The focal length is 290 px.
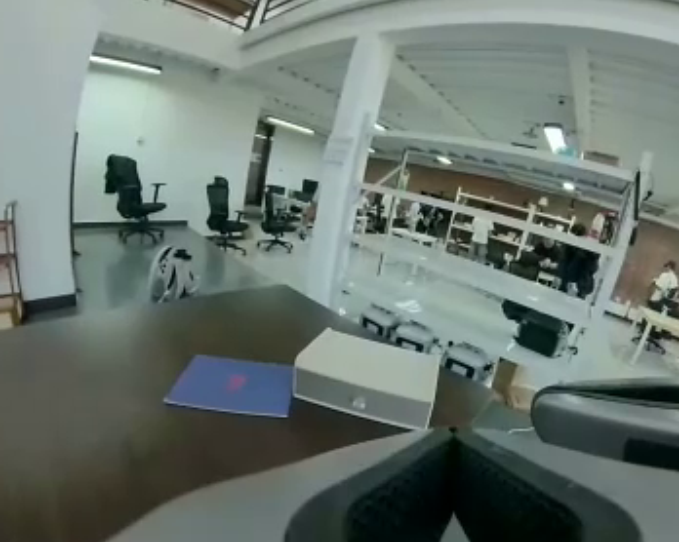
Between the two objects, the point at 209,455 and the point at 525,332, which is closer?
the point at 209,455

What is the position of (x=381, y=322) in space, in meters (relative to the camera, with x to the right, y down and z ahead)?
(0.331, 0.425, 2.391)

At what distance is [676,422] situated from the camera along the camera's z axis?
0.053 meters

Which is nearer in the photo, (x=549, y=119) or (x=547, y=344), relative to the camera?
(x=547, y=344)

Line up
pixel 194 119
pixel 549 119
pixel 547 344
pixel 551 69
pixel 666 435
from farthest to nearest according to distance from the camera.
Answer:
pixel 194 119, pixel 549 119, pixel 551 69, pixel 547 344, pixel 666 435

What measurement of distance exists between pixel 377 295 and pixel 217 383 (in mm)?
1946

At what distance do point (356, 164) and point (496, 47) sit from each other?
164.0cm

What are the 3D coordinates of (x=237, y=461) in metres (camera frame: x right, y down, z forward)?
(-0.159, 0.258, 0.385)

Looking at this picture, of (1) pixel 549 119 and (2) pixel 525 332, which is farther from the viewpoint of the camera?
(1) pixel 549 119

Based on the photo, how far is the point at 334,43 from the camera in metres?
2.453

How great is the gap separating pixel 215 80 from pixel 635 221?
579.8cm

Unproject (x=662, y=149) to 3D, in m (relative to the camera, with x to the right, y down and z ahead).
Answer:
(3.591, -1.588, 1.929)

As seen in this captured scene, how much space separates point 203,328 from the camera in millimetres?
729

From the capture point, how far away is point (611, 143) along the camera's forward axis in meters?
2.537

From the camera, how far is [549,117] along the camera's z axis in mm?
2804

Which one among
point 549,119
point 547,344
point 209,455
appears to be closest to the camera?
point 209,455

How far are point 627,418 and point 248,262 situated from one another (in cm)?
484.0

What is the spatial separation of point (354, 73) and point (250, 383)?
2448 mm

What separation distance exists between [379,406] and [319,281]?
2.193 meters

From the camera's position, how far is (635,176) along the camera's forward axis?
3.111 feet

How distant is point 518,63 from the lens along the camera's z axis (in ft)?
6.725

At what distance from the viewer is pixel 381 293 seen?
2.456 m

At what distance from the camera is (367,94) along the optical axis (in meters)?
2.207
